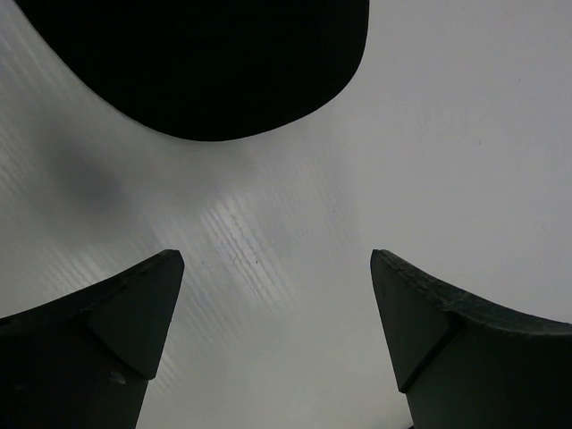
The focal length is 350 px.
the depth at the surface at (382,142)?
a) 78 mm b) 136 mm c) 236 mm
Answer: c
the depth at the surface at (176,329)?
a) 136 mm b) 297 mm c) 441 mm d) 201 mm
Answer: d
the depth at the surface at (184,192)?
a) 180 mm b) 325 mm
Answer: a
